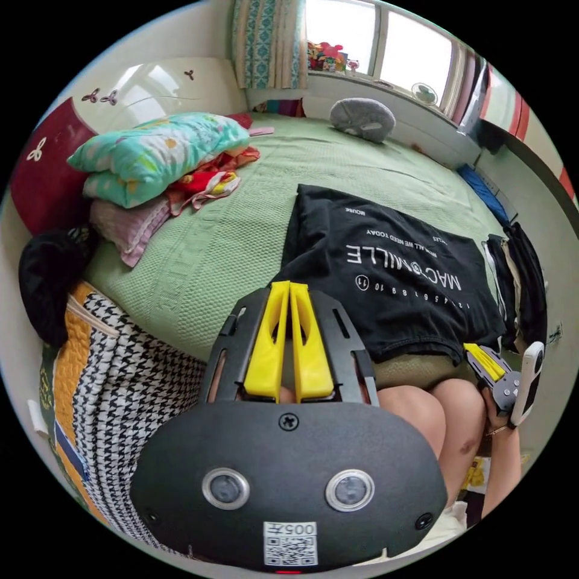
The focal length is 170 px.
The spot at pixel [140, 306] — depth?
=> 24.0 centimeters
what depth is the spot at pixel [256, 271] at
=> 28.6 centimeters
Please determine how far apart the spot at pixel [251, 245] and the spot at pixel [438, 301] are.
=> 38.7 centimeters
